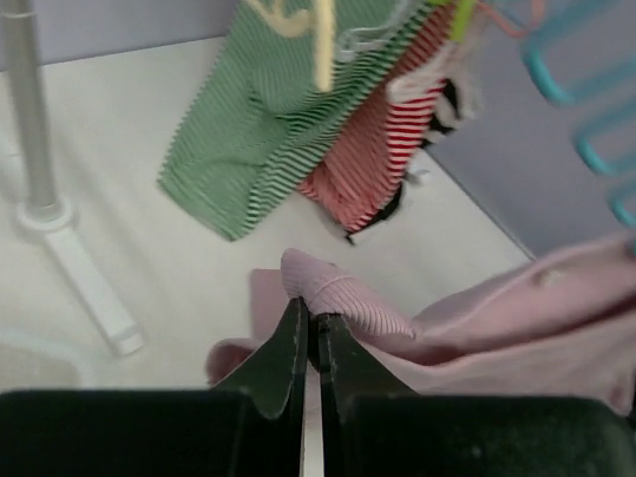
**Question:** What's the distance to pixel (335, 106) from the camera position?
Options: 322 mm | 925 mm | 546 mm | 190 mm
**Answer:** 546 mm

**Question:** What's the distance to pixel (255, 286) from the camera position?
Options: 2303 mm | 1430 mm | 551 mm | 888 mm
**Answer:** 551 mm

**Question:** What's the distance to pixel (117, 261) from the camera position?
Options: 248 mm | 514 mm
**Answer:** 514 mm

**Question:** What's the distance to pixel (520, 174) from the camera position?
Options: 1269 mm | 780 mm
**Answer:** 780 mm

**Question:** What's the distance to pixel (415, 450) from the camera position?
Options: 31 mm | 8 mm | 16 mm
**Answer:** 31 mm

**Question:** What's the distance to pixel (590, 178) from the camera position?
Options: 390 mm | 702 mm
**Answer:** 702 mm

